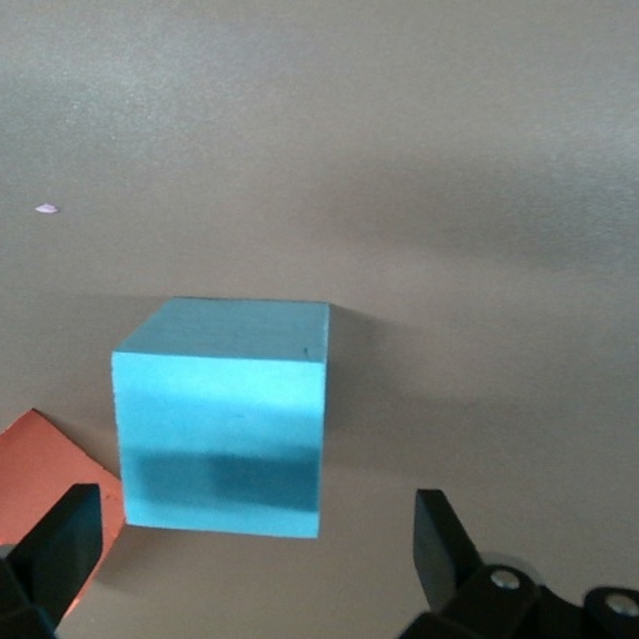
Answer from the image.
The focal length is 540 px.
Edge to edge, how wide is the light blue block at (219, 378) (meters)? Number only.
0.061

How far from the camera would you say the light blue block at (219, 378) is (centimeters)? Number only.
15.3

